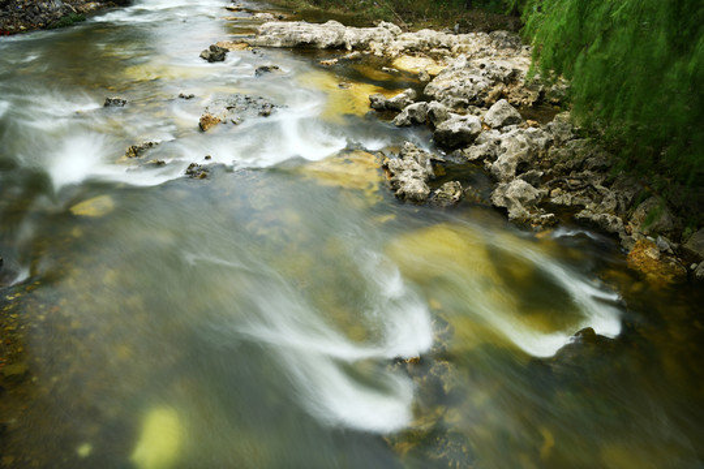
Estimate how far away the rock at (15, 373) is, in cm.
441.8
